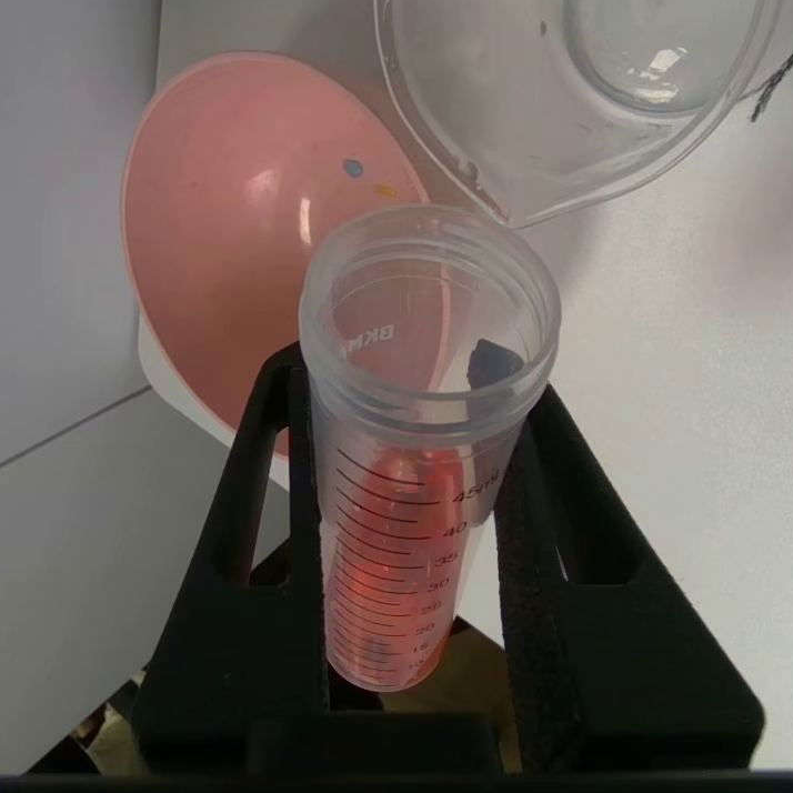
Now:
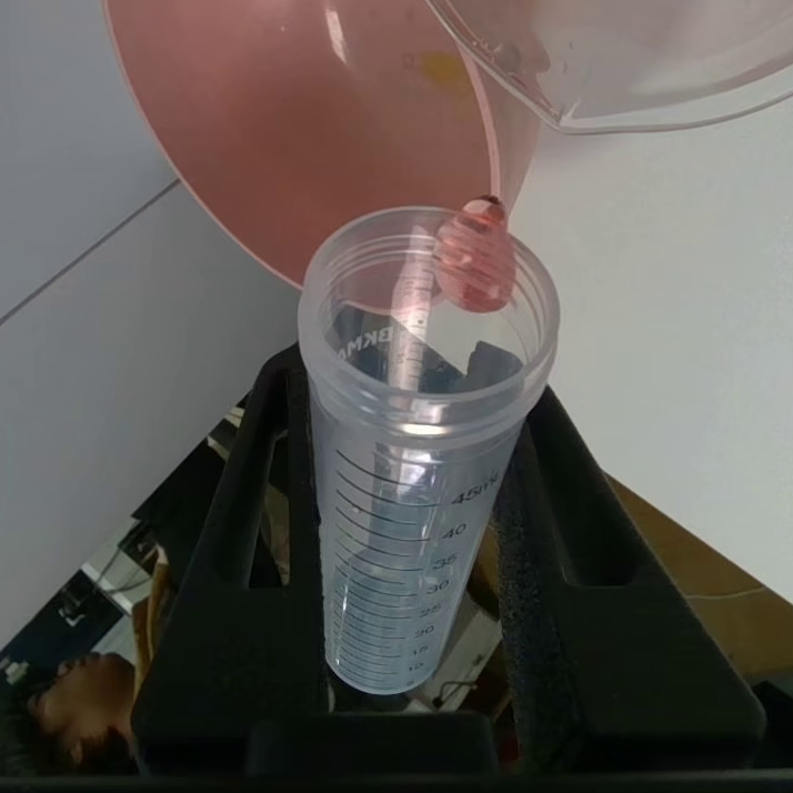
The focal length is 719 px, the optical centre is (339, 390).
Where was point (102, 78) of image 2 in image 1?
[91, 273]
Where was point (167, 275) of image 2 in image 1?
[107, 479]
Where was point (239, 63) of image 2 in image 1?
[223, 252]
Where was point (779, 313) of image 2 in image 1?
[691, 478]
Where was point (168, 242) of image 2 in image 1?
[115, 444]
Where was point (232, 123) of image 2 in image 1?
[211, 300]
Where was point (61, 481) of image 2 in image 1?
out of view
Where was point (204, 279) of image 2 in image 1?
[142, 491]
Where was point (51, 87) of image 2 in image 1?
[46, 269]
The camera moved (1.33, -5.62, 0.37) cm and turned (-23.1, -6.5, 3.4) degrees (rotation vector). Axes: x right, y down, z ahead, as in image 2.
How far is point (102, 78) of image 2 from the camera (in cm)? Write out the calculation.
Match in image 1: (91, 273)
Lens distortion: small
Without the rotation = (91, 273) rotated by (23.1, 6.5, -3.4) degrees = (132, -38)
Parallax in y = -38 - 78 = -116 px
Pixels from centre = -38 - 390 = -428 px
Depth = (focal length * move down - pixels from centre * move ahead) / parallax = (719 * (-5.62) - (-428) * 0.37) / (-116) = (-4040.78 - (-158.36)) / (-116) = -3882.42 / (-116) = 33.5 cm
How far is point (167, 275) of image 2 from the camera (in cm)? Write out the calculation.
Match in image 1: (107, 479)
Lens distortion: small
Without the rotation = (107, 479) rotated by (23.1, 6.5, -3.4) degrees = (187, 196)
Parallax in y = 196 - 275 = -79 px
Pixels from centre = 196 - 390 = -194 px
Depth = (focal length * move down - pixels from centre * move ahead) / parallax = (719 * (-5.62) - (-194) * 0.37) / (-79) = (-4040.78 - (-71.78)) / (-79) = -3969 / (-79) = 50.2 cm
